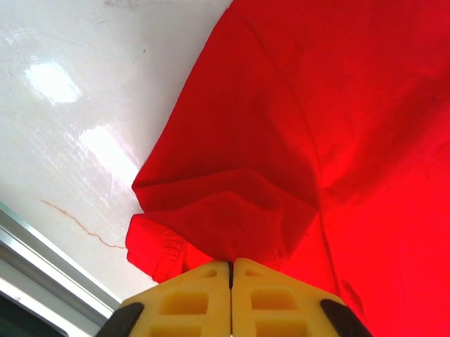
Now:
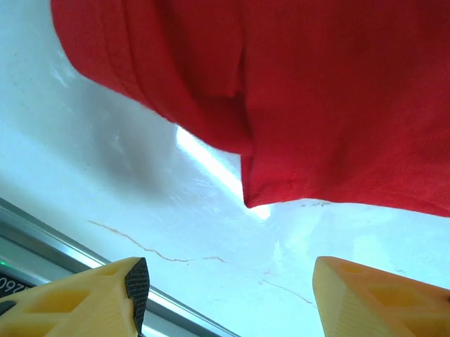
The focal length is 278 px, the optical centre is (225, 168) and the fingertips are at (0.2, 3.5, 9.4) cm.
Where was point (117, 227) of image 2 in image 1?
[67, 209]
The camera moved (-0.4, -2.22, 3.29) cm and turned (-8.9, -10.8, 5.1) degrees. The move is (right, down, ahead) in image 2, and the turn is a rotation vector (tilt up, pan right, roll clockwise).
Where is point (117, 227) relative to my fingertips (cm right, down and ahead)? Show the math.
Match in image 1: (67, 209)
Lens distortion: small
Corrected for the turn = (67, 209) rotated by (8.9, 10.8, -5.1) degrees = (134, 174)
Disparity in y = 174 - 227 = -53 px
Pixels from centre = 174 - 168 = 6 px
Depth = (focal length · move down - pixels from centre · move ahead) / disparity = (278 · (-2.22) - 6 · 3.29) / (-53) = (-617.16 - 19.74) / (-53) = -636.9 / (-53) = 12.0 cm
Right of the camera = (x - centre x) · depth / focal length = (117 - 225) · 12.0 / 278 = -4.7 cm
Down from the camera = (y - centre y) · depth / focal length = (227 - 168) · 12.0 / 278 = 2.5 cm
Offset = (right, down, depth) - fingertips = (-4.7, 2.5, 12.0) - (0.2, 3.5, 9.4) = (-4.9, -1.0, 2.6) cm
Would closing now pinch that exact spot? no
